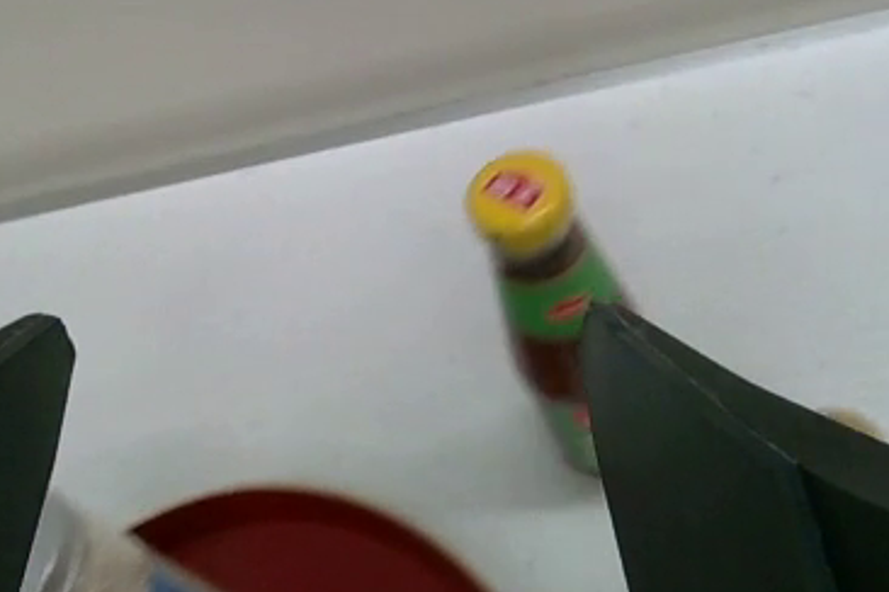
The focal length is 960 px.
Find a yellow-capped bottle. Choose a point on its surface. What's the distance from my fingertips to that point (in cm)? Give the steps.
Where the fingertips would meet: pixel (321, 331), depth ≈ 14.9 cm
Yellow-capped bottle: pixel (552, 272), depth ≈ 31.0 cm
Forward = object depth − fingertip depth = 31.0 − 14.9 = 16.1 cm
Right of the fingertips ≈ 6.9 cm
Down from the fingertips ≈ 0.2 cm
Distance = √(forward² + right² + down²) = √(16.1² + 6.9² + 0.2²) = 17.5 cm
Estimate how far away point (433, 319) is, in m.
0.509
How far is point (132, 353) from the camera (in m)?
0.574
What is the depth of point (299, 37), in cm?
58.2
